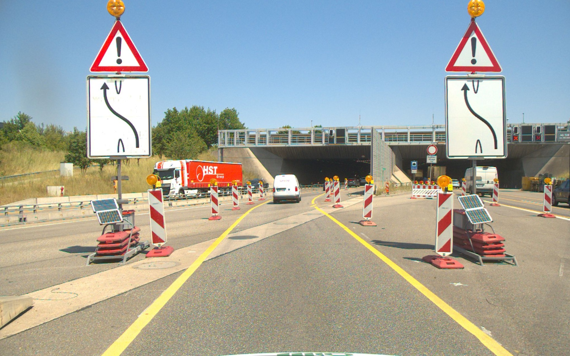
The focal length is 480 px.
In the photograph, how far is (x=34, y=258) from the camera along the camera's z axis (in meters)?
9.76

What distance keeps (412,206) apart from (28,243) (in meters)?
18.3

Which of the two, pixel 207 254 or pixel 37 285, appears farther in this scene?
pixel 207 254

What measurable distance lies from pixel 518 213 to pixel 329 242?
13159 millimetres

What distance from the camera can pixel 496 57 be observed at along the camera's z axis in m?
9.80

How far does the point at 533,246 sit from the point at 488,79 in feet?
12.2

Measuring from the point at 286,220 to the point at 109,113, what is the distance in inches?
319

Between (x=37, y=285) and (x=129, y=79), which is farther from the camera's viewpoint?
(x=129, y=79)

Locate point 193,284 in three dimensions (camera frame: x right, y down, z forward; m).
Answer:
(-1.36, 1.48, 6.75)

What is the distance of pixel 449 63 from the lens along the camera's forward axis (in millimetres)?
9796

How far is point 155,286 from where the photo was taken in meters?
6.57

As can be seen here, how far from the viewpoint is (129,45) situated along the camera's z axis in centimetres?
975

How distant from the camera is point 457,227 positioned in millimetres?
10327

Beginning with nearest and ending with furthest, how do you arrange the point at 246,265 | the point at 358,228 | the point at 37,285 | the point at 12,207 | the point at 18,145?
the point at 37,285 < the point at 246,265 < the point at 358,228 < the point at 12,207 < the point at 18,145

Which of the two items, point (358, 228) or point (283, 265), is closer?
point (283, 265)

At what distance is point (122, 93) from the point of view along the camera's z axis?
9710 mm

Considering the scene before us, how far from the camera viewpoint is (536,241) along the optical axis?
1147 cm

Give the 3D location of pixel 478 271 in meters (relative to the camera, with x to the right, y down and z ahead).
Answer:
(3.12, 1.51, 7.93)

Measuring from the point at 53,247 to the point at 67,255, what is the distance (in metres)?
2.01

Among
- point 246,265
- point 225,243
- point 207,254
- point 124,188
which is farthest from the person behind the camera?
point 124,188

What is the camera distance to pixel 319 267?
8.01m

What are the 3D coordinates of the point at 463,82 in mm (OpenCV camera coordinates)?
(3542, -1799, 9749)

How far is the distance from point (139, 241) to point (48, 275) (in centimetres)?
428
